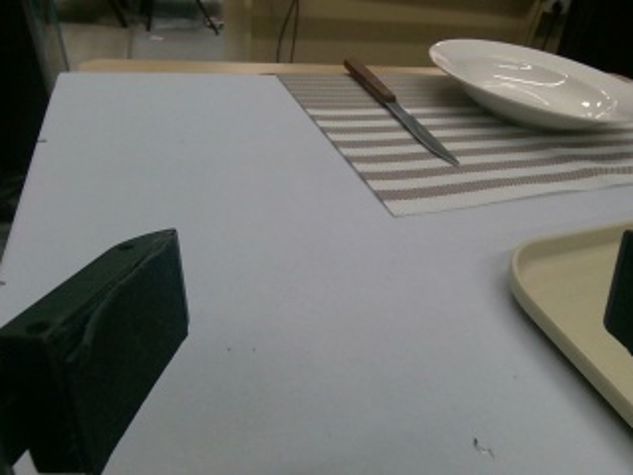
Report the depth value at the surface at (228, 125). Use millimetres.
around 313 mm
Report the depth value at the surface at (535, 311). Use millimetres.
around 176 mm
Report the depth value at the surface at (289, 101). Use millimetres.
around 361 mm
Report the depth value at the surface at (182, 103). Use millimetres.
around 335 mm
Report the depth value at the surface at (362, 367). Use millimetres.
around 164 mm
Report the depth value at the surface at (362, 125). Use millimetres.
around 339 mm
